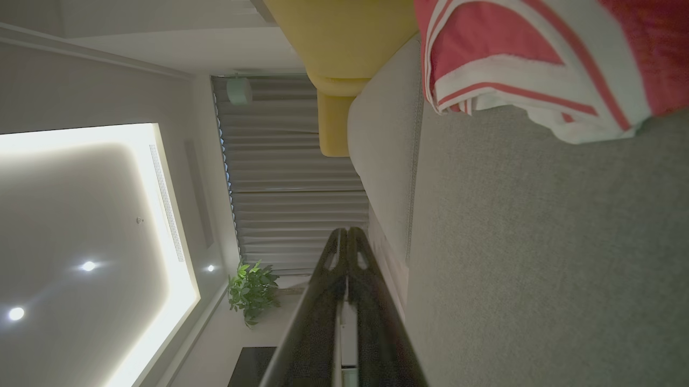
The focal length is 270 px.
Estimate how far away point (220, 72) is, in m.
3.094
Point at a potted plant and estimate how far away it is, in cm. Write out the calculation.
Location: (252, 289)
Opposite edges: (231, 306), (274, 274)
Size in the image = sqrt((274 - 231)**2 + (306 - 274)**2) = 54 px
True size ~ 72.8 cm
Distance = focal length * true size / size in the image = 270 * 72.8 / 54 = 364.0 cm
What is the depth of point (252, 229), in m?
3.984
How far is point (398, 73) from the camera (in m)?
0.609
